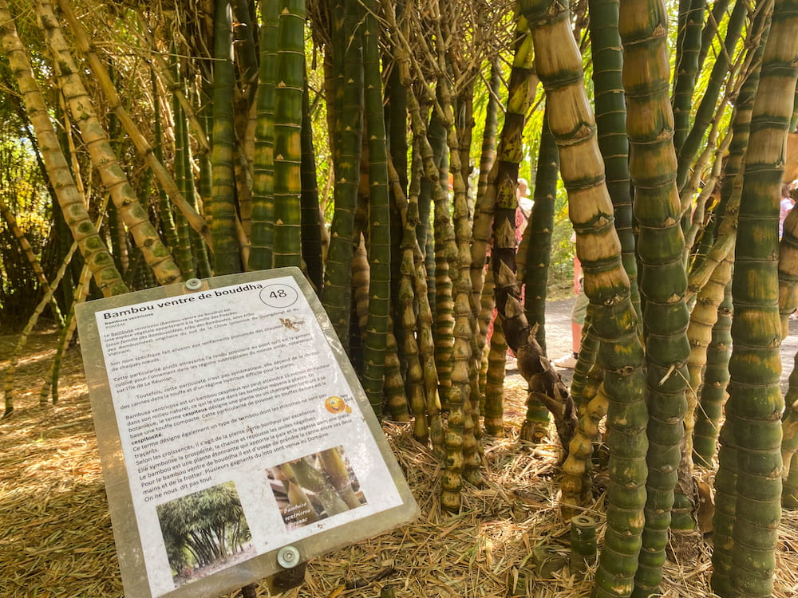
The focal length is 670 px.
Tell me the distance between the camera and the photograph on sign located at x=204, y=533. I need it in centimeters. Answer: 67.7
